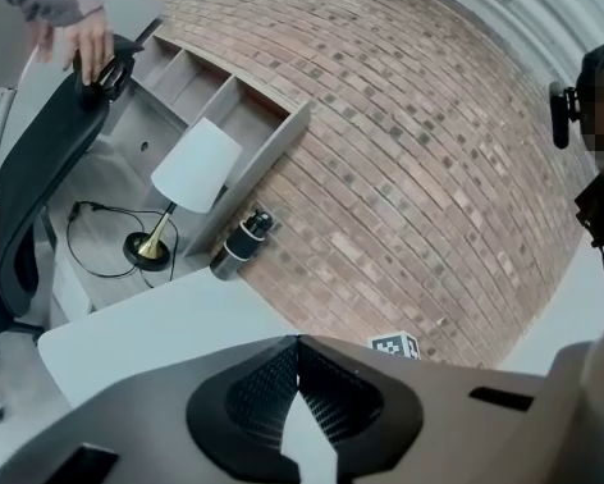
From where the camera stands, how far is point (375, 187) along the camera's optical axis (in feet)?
2.012

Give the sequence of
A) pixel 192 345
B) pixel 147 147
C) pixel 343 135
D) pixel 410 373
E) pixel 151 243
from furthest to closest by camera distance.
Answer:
pixel 147 147, pixel 343 135, pixel 151 243, pixel 192 345, pixel 410 373

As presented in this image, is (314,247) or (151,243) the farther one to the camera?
(314,247)

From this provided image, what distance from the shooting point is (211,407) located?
0.142 feet

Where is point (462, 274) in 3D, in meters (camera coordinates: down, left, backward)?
(0.120, -0.600, -0.603)

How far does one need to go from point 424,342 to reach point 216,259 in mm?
831

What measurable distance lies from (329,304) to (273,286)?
214 mm

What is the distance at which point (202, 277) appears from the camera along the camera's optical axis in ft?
1.764

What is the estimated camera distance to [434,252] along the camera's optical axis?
60.9 cm

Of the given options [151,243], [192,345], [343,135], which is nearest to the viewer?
[192,345]

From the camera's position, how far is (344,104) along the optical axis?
59.5 centimetres

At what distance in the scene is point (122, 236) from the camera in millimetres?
410

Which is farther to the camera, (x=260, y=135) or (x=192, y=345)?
(x=260, y=135)

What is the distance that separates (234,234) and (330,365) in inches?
20.88

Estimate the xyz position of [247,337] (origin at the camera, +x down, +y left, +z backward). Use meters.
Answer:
(0.264, 0.149, -0.489)

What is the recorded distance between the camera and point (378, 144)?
597 millimetres

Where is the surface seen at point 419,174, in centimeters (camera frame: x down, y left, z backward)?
(-23.0, -40.1, -59.0)

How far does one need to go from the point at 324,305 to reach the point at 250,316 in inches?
10.44

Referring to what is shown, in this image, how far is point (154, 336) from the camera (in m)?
0.294

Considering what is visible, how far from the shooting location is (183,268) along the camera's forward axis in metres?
0.527

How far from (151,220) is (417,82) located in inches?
42.80

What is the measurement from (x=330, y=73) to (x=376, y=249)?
669mm

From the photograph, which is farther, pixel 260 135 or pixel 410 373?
pixel 260 135
